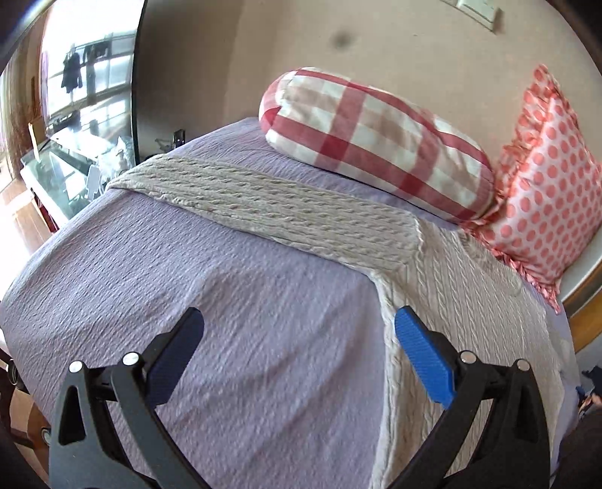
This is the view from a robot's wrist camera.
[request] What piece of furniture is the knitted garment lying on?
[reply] A bed
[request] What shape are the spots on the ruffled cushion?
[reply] Round dots
[request] Compute the depth of the lilac bedspread at pixel x=225, y=301 in camera coordinates. Answer in inches. Answer in JSON.
[reply] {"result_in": 6.3}
[request] Tell me the distance from the viewpoint to the red-and-white checked pillow at pixel x=376, y=138. Answer in inches. Answer in JSON.
[reply] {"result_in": 10.5}
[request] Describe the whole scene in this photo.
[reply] A cream or beige knitted garment is spread out on a bed with a pale purple cover, with a checked pillow and a ruffled, dotted cushion near the wall. Two dark gripper fingers reach in from the bottom of the view, one with a bright blue pad. In the background at the left are a glass-topped table and a bright window.
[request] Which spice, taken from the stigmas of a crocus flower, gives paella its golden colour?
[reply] Saffron
